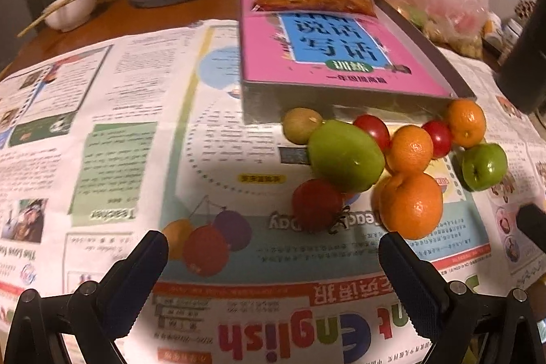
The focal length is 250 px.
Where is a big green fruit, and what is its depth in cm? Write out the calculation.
Pixel: (343, 156)
Edge pixels: (310, 135), (378, 177)
Apparent size = sqrt((378 - 310)**2 + (177 - 135)**2) = 80 px
Actual size ~ 4.9 cm
Depth = focal length * actual size / apparent size = 250 * 4.9 / 80 = 15.3 cm
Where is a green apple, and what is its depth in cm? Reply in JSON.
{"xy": [485, 167], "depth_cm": 14.8}
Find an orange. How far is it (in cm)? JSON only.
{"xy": [464, 117], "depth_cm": 16.3}
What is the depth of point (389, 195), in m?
0.135
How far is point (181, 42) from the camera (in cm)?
25.3
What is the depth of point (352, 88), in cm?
16.5
